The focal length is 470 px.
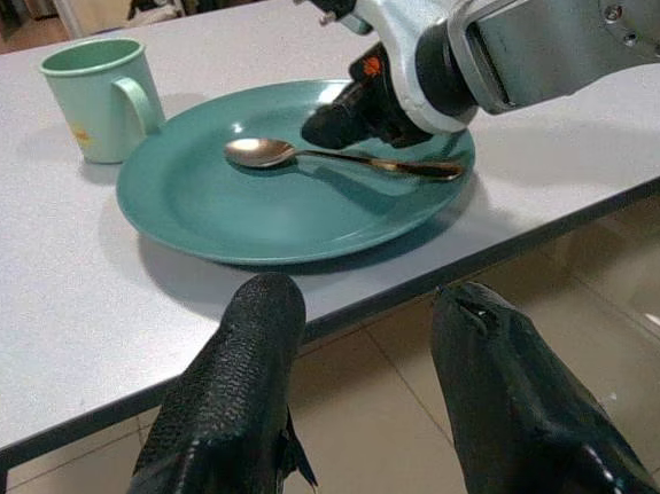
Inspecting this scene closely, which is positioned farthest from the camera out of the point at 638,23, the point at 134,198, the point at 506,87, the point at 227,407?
the point at 134,198

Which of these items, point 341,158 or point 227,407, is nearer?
point 227,407

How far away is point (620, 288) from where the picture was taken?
41.14 inches

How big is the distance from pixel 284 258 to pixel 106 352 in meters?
0.104

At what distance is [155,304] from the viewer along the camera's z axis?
0.260m

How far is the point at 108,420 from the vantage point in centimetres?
21.8

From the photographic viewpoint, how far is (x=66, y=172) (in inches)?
15.12

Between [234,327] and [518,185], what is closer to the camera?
[234,327]

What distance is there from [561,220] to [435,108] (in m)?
0.113

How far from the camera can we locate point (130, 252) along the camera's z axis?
296mm

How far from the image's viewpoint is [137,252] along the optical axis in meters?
0.295

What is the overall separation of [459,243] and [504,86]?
9.2 centimetres

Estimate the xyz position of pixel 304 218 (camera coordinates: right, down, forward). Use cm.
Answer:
(-1.6, -1.8, 30.1)

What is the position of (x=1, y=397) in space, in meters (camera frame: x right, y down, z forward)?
(-0.159, 0.073, 0.224)

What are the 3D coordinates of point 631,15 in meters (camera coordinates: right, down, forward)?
(0.110, -0.084, 0.172)

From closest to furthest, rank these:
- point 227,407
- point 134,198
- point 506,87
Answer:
1. point 227,407
2. point 506,87
3. point 134,198

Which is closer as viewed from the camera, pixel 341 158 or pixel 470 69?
pixel 470 69

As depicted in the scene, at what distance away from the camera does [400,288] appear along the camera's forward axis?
0.830 ft

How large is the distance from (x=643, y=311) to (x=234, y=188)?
3.313 feet

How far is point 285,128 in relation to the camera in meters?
0.382

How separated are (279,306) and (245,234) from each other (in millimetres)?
209

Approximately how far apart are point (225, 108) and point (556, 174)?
0.841 feet

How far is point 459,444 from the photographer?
0.083 meters
